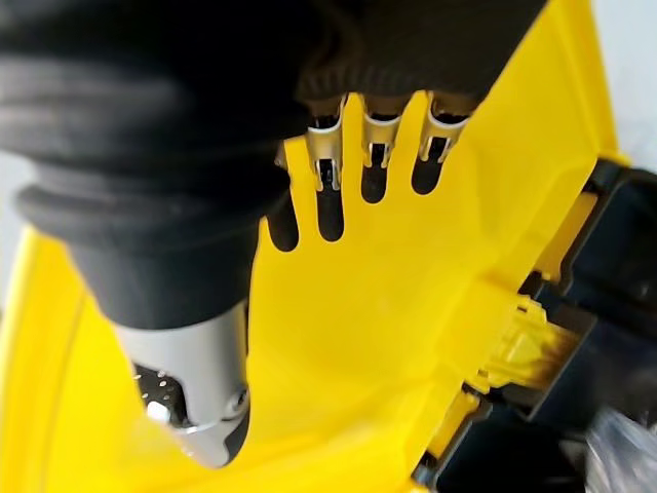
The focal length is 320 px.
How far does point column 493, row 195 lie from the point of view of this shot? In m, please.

The camera is 0.234 m from point column 493, row 195.

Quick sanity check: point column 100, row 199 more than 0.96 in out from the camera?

yes

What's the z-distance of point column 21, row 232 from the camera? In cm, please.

Its depth is about 14.0 cm.

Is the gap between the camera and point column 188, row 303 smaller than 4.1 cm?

no

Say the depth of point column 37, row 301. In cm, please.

That's 13.1 cm.

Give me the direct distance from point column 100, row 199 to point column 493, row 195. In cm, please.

approx 24.7 cm

